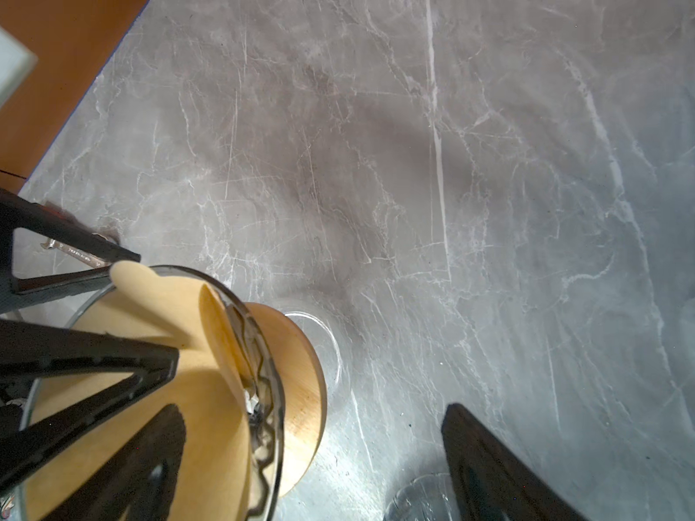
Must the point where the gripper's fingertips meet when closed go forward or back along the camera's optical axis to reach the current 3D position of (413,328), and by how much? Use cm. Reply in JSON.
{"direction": "forward", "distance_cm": 16.8}

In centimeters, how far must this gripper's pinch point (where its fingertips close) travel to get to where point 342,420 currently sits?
19.1

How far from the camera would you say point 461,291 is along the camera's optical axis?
0.853 ft

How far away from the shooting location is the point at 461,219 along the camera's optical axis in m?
0.266

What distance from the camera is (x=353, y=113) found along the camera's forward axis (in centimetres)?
29.2

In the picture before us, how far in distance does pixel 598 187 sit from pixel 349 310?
220mm

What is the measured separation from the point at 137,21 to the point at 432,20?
379 mm

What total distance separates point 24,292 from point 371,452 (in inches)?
10.54

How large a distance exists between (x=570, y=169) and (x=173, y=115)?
0.409 meters

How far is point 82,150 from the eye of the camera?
0.351 m

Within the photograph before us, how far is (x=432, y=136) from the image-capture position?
0.277 m

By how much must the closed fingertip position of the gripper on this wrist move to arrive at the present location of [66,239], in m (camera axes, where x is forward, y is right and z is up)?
(0.054, -0.148, 0.059)

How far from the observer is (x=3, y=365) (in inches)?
2.73

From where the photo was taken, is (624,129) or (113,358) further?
(624,129)

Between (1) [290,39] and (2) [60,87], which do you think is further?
(2) [60,87]

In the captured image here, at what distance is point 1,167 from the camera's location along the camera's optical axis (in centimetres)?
38.2

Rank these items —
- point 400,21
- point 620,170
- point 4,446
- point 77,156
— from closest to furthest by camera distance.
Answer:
point 4,446 < point 620,170 < point 400,21 < point 77,156

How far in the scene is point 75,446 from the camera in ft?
0.346

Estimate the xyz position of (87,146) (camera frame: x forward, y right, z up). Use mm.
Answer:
(350, -346, 142)

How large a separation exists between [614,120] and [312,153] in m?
0.252

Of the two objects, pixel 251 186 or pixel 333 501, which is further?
pixel 251 186

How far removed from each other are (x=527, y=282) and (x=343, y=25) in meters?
0.293

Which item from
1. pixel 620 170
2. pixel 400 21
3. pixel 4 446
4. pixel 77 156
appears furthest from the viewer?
pixel 77 156

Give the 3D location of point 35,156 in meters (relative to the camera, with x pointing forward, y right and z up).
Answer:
(0.404, -0.488, 0.153)

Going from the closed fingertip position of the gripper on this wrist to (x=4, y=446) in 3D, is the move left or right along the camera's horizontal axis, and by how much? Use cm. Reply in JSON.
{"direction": "left", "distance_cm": 10.1}

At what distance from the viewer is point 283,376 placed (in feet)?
0.504

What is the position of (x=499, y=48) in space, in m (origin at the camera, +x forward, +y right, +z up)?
(0.274, 0.135, 0.179)
